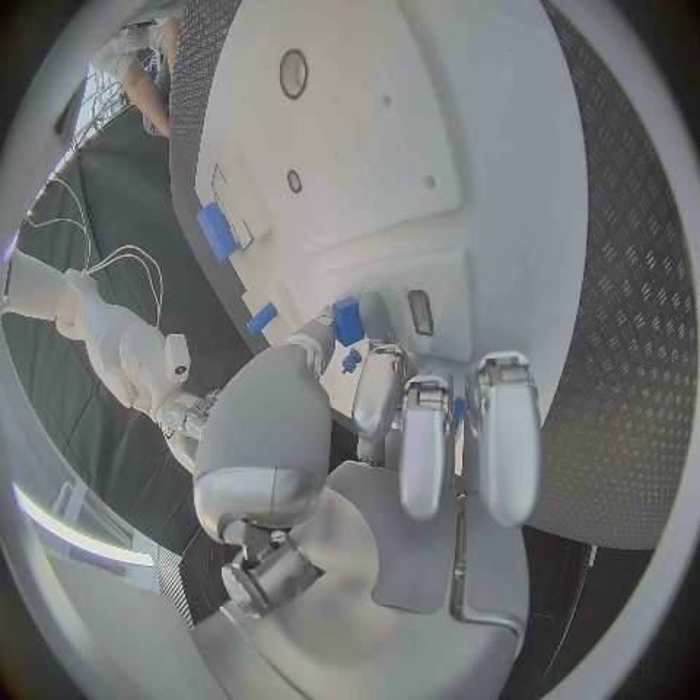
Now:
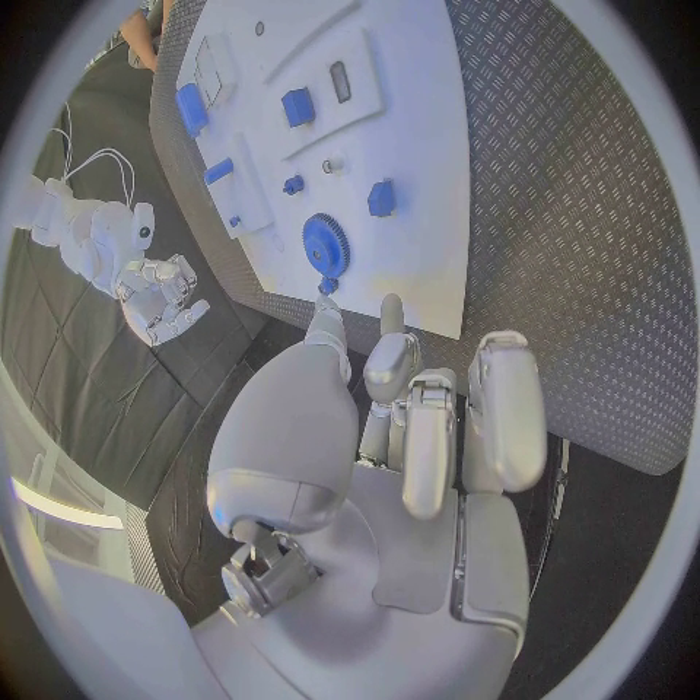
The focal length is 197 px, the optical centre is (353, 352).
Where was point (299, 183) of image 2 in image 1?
[358, 360]
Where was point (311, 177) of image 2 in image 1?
[371, 357]
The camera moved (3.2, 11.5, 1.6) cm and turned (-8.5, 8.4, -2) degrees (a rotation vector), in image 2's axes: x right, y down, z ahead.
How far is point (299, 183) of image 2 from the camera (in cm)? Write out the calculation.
Same point in image 1: (358, 360)
Lens distortion: too large to triangulate
Depth by eye ≈ 16.8 cm
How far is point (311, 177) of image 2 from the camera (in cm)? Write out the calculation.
Same point in image 1: (371, 357)
Lens distortion: too large to triangulate
Depth by eye ≈ 16.3 cm
